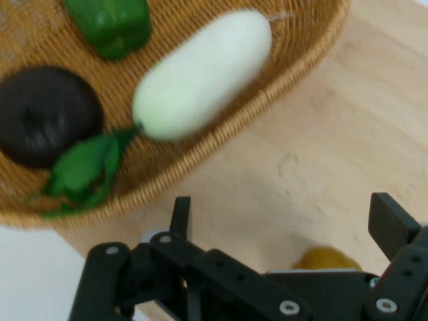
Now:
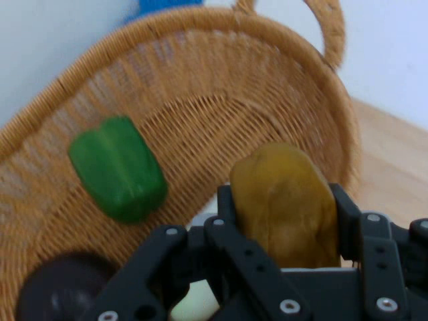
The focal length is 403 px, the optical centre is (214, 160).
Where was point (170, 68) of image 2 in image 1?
out of view
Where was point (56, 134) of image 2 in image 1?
out of view
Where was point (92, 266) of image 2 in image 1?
[70, 86]
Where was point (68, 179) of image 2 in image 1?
[49, 18]
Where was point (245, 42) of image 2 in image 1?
out of view
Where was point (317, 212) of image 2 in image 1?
out of view
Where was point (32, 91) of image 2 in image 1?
out of view
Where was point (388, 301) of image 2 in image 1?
on the gripper
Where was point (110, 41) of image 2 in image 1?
out of view
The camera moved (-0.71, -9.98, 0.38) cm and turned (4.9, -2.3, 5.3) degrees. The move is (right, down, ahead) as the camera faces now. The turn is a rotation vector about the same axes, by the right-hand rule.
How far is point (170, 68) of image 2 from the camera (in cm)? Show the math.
Same point in image 1: out of view, so can't triangulate
Estimated depth: about 38.8 cm
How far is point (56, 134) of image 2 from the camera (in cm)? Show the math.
Same point in image 1: out of view, so can't triangulate
Estimated depth: about 36.1 cm
